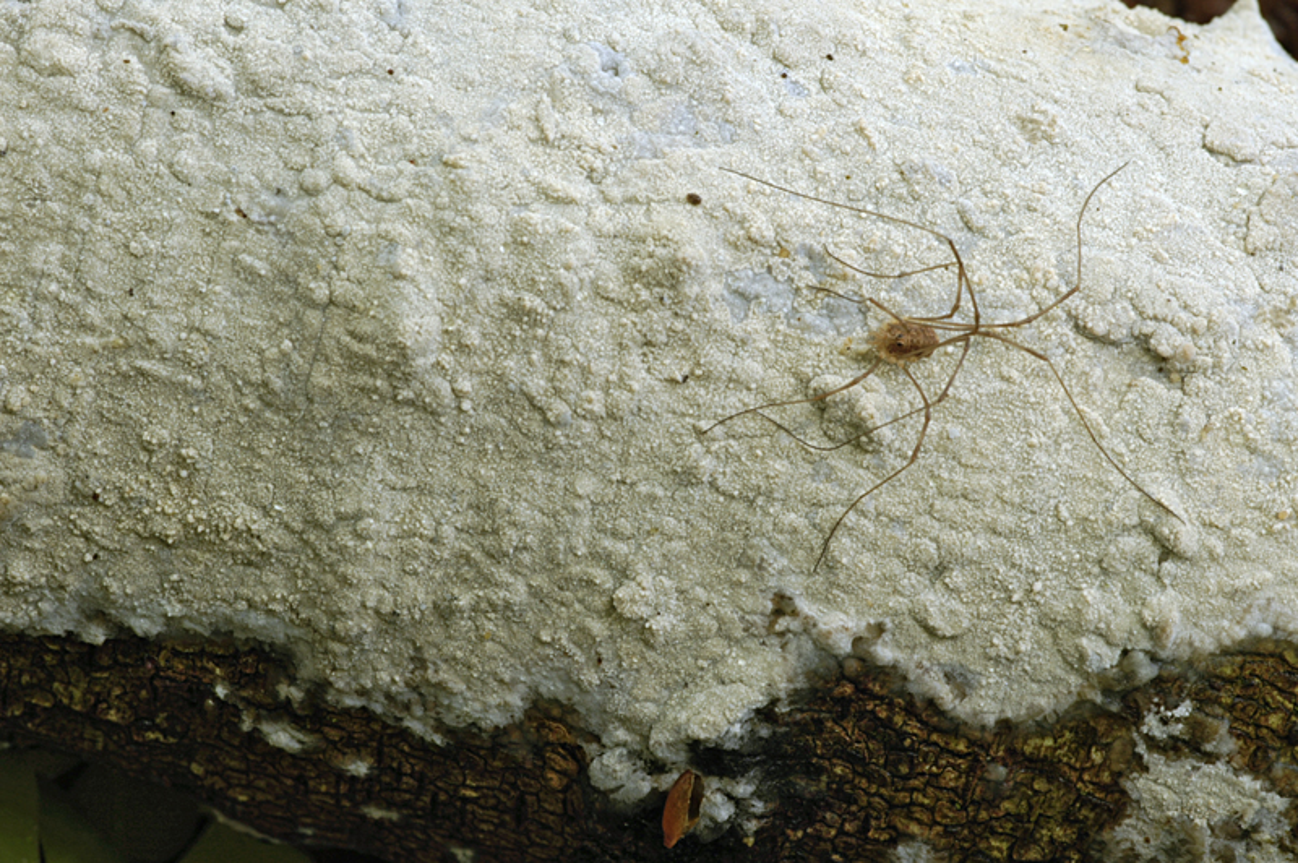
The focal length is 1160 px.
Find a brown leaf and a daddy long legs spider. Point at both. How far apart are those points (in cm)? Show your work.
Brown leaf: at (682, 807), depth ≈ 13.1 cm
Daddy long legs spider: at (924, 346), depth ≈ 13.0 cm
Gap in the image plane ≈ 5.9 cm
Depth gap = 13.1 − 13.0 = 0.1 cm
Straight-line distance = √(gap in the image plane² + depth gap²) = √(5.9² + 0.1²) = 5.9 cm
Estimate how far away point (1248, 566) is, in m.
0.129
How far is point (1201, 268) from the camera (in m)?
0.137
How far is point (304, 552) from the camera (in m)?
0.131
